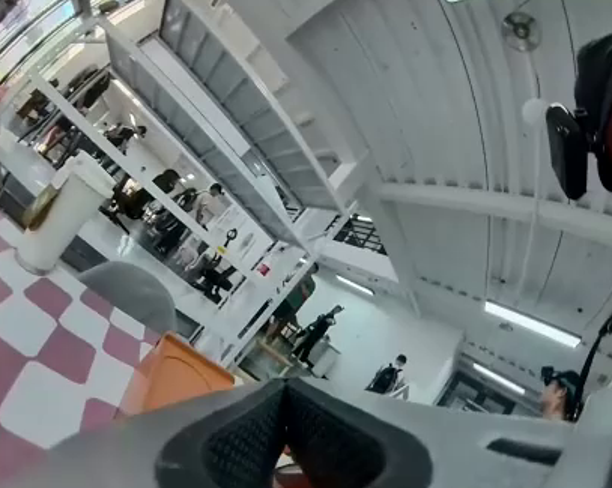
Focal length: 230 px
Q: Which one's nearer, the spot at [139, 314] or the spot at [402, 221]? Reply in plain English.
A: That's the spot at [139, 314].
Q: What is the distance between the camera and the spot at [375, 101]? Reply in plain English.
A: About 6.6 feet.
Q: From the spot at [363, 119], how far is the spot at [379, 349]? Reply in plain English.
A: Straight line: 13.7 feet.
